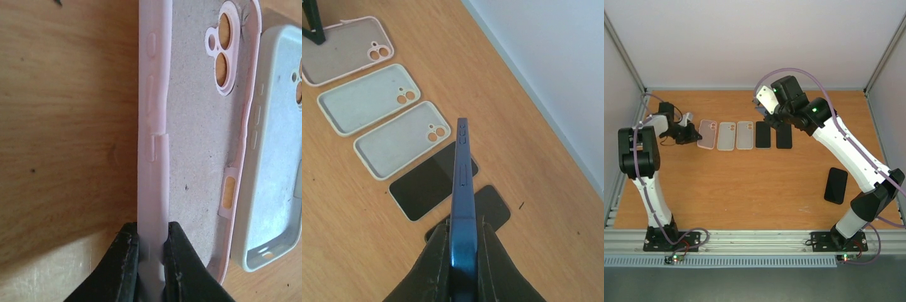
Q1. Find the distance between the blue phone near <463, 182> and the camera. Use millimetres. Roughly is fine. Digits only.
A1. 107

Q2. Does the spot at <326, 218> lie farther from the camera than the spot at <558, 103>?
A2. No

Q3. please estimate depth for the spot at <422, 37>
Use millimetres. Roughly is fine. Digits only.
A3. 470

Q4. Where along the depth axis is the spot at <421, 16>, counting from the camera? Use millimetres. Roughly is fine. Digits only.
A4. 482

